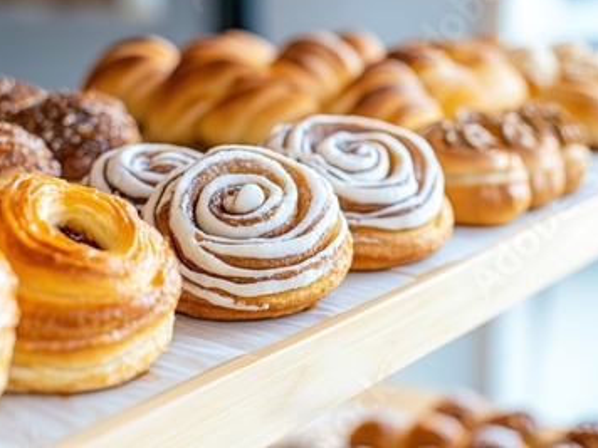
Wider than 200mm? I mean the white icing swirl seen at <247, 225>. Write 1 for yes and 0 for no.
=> 0
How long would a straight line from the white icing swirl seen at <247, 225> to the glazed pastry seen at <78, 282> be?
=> 129mm
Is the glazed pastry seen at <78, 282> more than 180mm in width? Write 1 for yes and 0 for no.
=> 0
